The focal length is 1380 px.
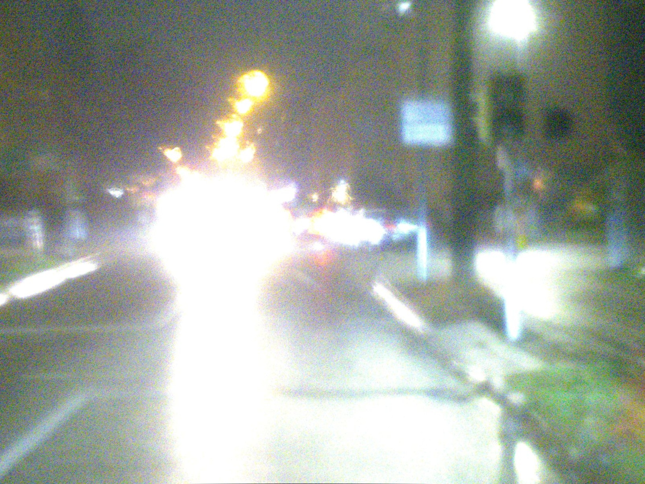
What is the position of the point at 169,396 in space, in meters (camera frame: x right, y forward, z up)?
(-1.27, 11.44, -1.27)

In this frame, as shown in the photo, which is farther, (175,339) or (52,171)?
(52,171)

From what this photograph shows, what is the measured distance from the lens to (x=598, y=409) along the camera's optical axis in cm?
945

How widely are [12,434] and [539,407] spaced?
383 centimetres

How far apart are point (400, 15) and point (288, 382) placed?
47.0ft

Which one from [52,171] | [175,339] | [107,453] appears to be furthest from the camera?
[52,171]

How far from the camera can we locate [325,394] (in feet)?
37.7

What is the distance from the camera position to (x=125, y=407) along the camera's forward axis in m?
10.6

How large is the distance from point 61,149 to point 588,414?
29679 millimetres

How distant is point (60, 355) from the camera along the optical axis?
1454cm

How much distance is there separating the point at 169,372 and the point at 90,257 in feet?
82.3

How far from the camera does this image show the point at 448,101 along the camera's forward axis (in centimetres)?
2509

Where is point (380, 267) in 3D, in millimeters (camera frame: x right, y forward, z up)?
(1070, 25377, -456)

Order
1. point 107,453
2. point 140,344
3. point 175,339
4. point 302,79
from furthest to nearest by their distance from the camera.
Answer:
point 302,79 > point 175,339 > point 140,344 > point 107,453

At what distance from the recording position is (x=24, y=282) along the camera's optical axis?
26.9 meters

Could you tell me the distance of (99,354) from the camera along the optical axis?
14462 mm

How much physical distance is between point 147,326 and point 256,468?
9.46 m

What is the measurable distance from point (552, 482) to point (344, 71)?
58.7ft

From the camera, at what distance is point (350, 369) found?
1292 centimetres

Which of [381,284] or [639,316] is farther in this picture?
[381,284]

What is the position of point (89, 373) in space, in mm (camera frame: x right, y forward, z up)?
(-2141, 12668, -1197)

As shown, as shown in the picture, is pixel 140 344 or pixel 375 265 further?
pixel 375 265

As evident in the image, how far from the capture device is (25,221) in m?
36.9
